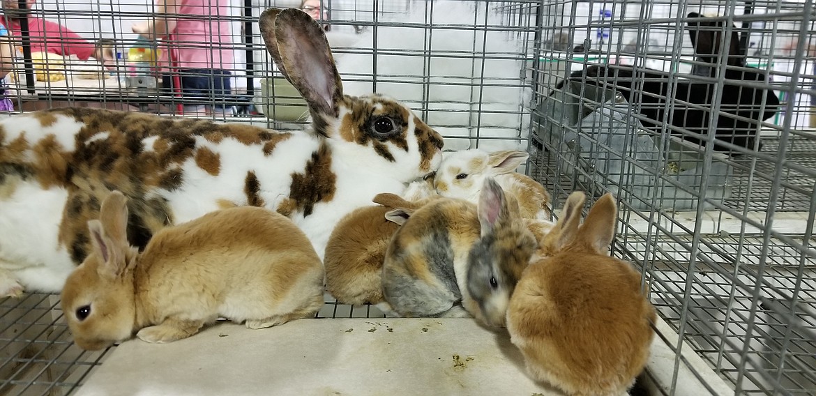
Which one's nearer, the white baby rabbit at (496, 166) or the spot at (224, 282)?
spot at (224, 282)
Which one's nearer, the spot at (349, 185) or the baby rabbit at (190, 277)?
baby rabbit at (190, 277)
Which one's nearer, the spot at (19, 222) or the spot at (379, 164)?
spot at (19, 222)
